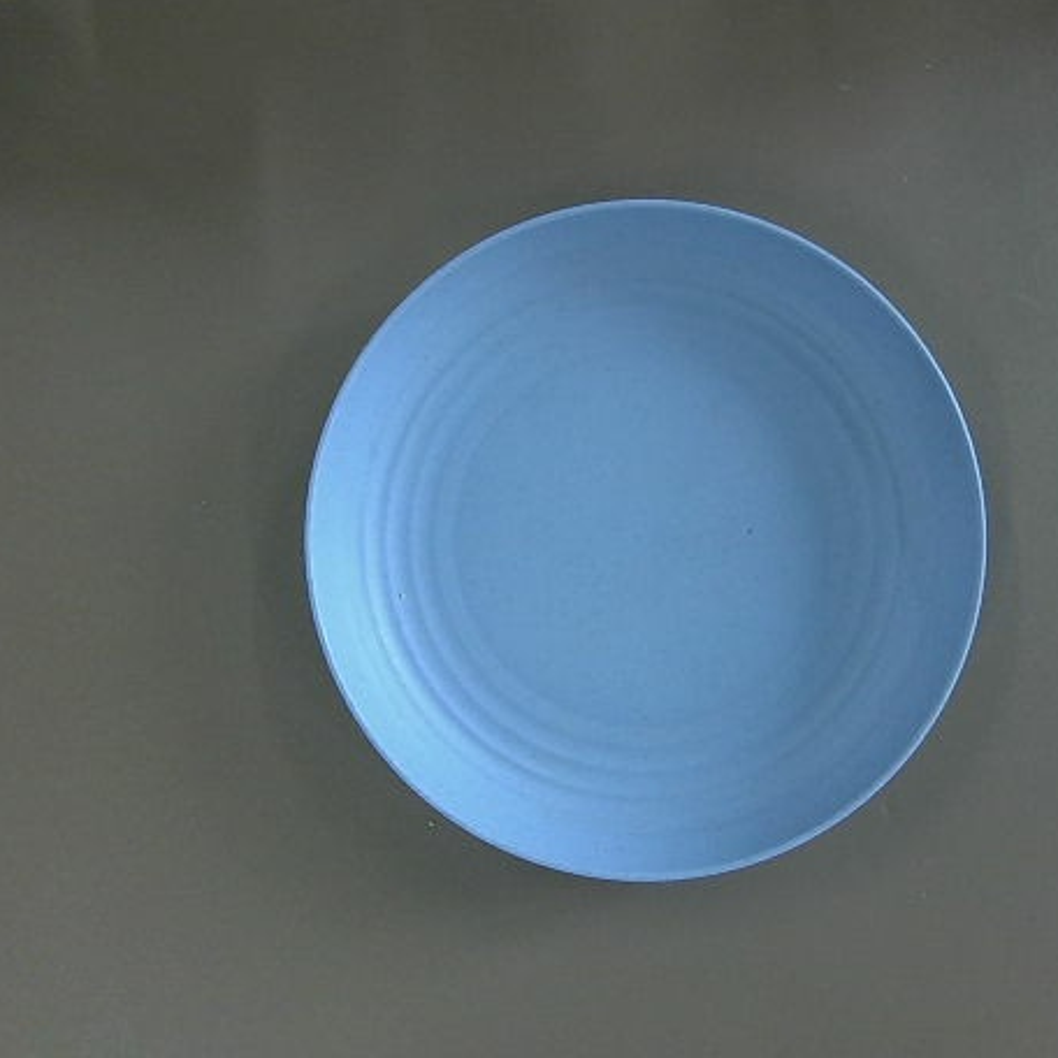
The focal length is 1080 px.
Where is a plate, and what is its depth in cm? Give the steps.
Pixel: (646, 537)
Opposite edges: (305, 540), (987, 540)
Size in the image = 987 - 305 = 682 px
Physical size: about 22.8 cm
Distance from the camera = focal length * physical size / size in the image = 1080 * 22.8 / 682 = 36.1 cm
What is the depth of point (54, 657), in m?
0.38
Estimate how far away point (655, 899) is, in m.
0.38
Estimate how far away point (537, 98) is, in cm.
39.1
